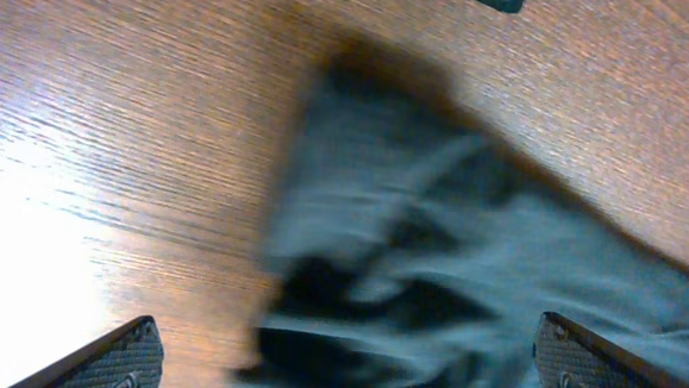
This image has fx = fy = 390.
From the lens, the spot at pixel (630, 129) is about 6.6 inches away.
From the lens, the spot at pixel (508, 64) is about 5.7 inches away.
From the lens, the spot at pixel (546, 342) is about 3.5 inches away.
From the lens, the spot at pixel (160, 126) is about 5.8 inches away.
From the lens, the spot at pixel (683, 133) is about 6.7 inches away.
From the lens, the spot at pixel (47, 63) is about 5.2 inches away.
